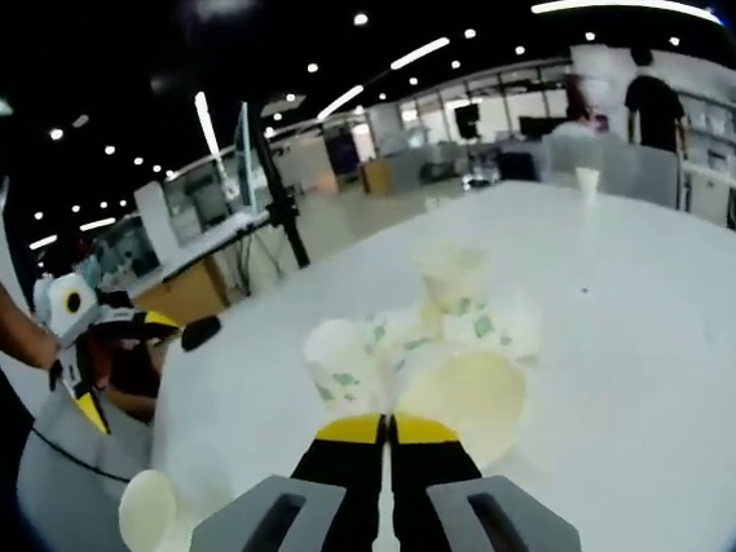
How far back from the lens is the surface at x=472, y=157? The camera sees the surface at x=472, y=157 at a depth of 469.1 centimeters.
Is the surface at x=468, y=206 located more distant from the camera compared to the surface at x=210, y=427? Yes.
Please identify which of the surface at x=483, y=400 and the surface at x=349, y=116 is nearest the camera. Looking at the surface at x=483, y=400 and the surface at x=349, y=116, what sits nearer the lens is the surface at x=483, y=400.
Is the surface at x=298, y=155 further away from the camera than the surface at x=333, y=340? Yes.
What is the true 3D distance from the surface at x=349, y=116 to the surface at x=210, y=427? The direct distance between the surface at x=349, y=116 and the surface at x=210, y=427 works out to 613.2 centimeters.
